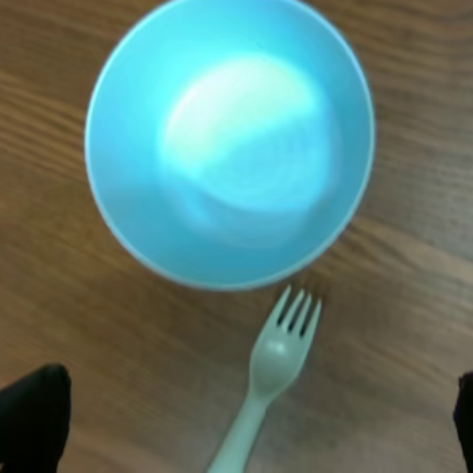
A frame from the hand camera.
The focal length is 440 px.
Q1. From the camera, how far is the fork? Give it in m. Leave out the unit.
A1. 0.215

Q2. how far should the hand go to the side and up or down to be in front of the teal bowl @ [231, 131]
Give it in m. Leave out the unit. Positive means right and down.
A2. [-0.017, -0.020]

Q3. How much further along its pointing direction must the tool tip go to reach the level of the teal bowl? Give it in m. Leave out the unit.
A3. 0.151

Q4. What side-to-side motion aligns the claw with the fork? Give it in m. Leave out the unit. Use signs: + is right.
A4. 0.008

